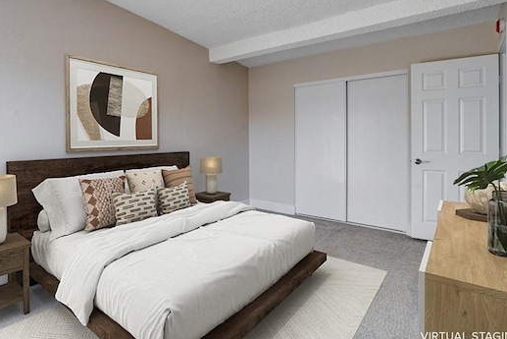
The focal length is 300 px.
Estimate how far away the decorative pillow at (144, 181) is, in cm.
301.6
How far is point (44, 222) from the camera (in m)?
2.488
